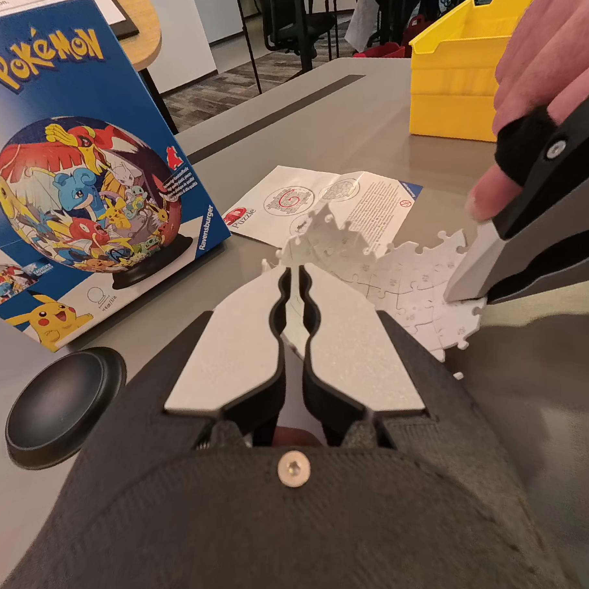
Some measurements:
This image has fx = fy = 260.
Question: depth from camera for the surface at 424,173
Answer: 12.1 inches

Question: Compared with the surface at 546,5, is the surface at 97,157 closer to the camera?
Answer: no

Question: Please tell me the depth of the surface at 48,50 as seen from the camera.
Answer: 6.6 inches

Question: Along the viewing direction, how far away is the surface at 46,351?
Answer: 9.8 inches

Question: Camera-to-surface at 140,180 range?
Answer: 8.7 inches

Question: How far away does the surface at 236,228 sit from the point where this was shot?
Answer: 12.2 inches

